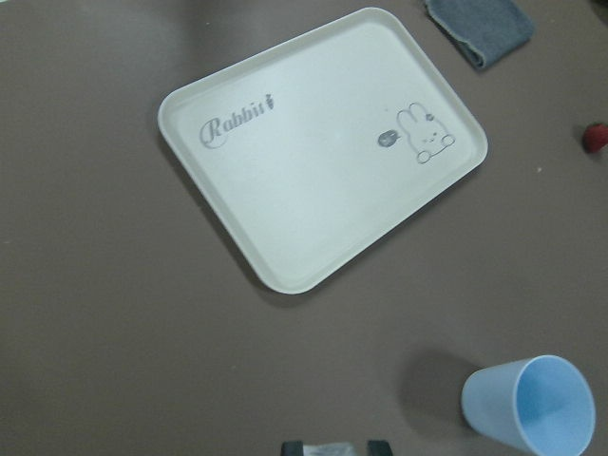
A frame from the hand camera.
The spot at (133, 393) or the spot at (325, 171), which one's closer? spot at (133, 393)
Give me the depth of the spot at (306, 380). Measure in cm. 37.3
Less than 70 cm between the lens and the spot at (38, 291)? Yes.
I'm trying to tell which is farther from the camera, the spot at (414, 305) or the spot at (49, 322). spot at (414, 305)
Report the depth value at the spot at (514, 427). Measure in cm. 33.0
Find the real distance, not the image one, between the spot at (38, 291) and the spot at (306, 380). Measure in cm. 22.3
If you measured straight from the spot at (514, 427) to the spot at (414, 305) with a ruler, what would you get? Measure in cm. 13.0
